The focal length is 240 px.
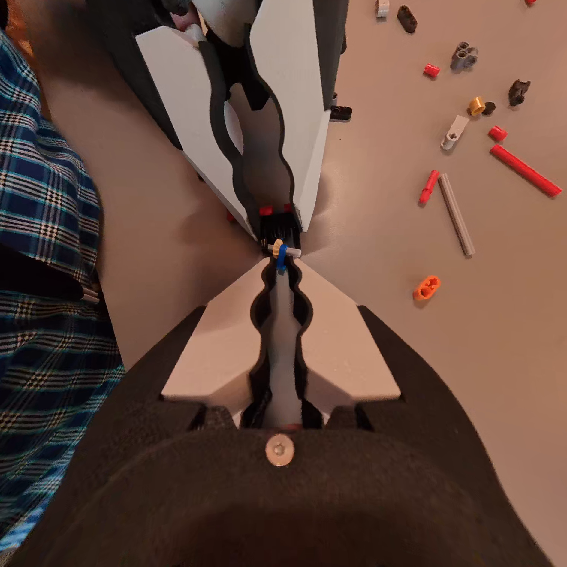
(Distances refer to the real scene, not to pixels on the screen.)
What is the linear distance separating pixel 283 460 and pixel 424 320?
126 mm

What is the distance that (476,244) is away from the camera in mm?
151

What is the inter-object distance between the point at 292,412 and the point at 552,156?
233 mm

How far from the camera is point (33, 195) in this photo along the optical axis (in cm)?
12.1

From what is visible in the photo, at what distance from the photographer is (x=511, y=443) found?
0.128 meters

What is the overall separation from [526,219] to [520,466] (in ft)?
0.459

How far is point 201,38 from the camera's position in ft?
0.356

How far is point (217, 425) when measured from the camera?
2.23 inches

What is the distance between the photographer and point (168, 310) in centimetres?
15.9

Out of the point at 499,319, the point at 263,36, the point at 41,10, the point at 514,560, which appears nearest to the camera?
the point at 514,560

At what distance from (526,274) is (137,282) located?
0.804 ft

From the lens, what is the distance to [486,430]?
0.130 m

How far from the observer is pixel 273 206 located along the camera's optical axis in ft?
0.553

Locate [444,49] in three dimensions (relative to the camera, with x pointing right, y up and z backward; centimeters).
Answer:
(12.1, 17.7, -18.3)

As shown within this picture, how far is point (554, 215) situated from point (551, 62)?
0.120 metres

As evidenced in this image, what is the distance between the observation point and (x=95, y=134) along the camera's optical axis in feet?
0.634

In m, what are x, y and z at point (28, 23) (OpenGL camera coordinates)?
(-0.240, 0.244, -0.226)

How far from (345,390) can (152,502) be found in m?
0.046

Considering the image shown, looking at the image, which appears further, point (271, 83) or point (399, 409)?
point (271, 83)

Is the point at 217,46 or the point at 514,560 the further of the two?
the point at 217,46

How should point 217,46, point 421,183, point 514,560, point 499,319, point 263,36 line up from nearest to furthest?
point 514,560, point 263,36, point 217,46, point 499,319, point 421,183

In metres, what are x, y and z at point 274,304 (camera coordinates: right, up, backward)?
(-0.006, -0.014, -0.154)
